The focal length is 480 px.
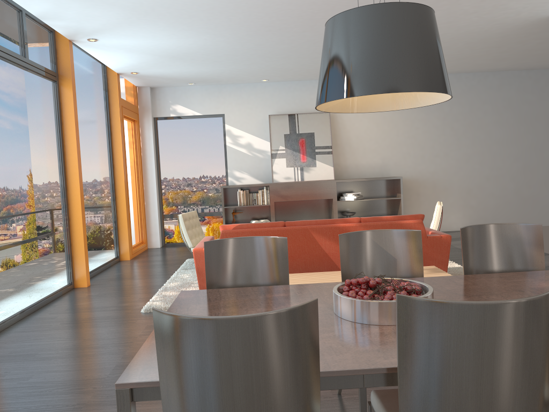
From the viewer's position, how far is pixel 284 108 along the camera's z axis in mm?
9433

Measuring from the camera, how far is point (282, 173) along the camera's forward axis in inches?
361

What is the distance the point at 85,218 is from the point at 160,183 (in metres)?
2.88

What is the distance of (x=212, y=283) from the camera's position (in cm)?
271

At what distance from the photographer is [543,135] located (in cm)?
957

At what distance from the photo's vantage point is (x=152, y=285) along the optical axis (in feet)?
19.8

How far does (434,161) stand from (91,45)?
6.63 m

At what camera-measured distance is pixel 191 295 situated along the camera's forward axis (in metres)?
2.52

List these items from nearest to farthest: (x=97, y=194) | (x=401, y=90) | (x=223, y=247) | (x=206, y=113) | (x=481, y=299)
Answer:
(x=401, y=90) → (x=481, y=299) → (x=223, y=247) → (x=97, y=194) → (x=206, y=113)

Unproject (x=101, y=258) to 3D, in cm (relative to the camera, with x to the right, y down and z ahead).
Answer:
(-265, 87, 728)

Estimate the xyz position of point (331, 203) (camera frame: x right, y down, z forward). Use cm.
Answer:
(107, 3, 889)

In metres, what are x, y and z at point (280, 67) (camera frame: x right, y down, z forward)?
(0.11, -2.30, 8.16)

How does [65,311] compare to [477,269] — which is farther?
[65,311]

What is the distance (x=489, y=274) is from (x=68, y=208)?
16.9ft

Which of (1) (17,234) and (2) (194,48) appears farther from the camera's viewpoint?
(2) (194,48)

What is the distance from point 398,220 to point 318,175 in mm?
4461

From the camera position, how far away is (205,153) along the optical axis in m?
9.52

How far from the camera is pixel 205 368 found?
4.13 feet

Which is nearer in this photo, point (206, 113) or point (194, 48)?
point (194, 48)

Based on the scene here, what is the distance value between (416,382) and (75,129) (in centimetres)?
571

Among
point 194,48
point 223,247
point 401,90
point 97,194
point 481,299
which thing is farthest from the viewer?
point 97,194

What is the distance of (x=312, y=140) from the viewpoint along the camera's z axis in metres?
9.25

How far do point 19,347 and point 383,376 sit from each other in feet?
11.6
